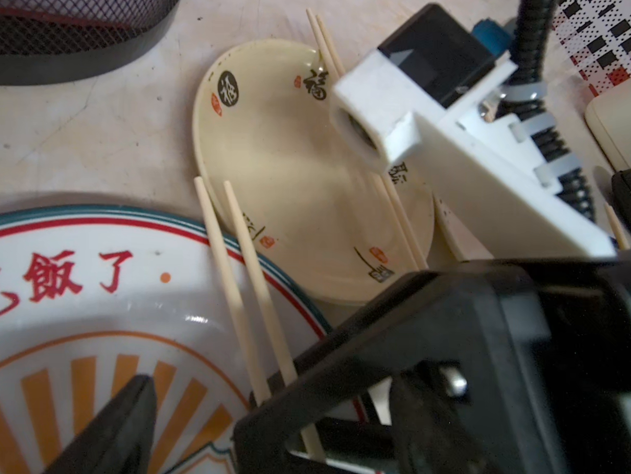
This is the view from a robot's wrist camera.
Operator: Tell me whether the jaws would still fall short of the cream plate near 315,206 once pushed 200 mm along their axis. (Y/N)
Robot: N
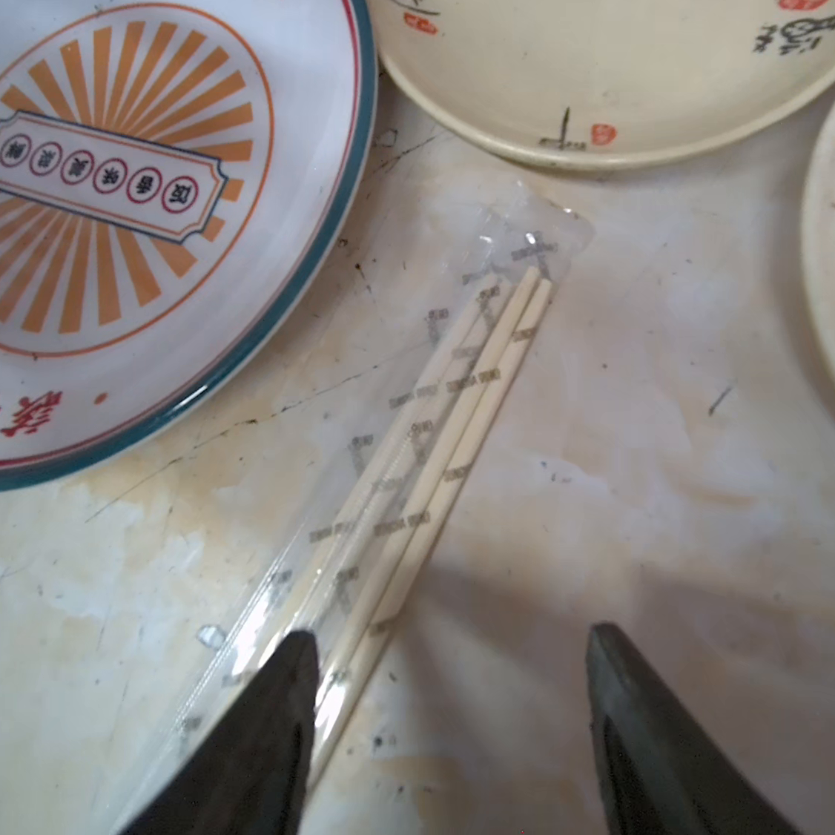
Operator: Tell me whether the jaws would still fall short of the cream plate near 586,58 once pushed 200 mm along their axis. (Y/N)
Robot: N
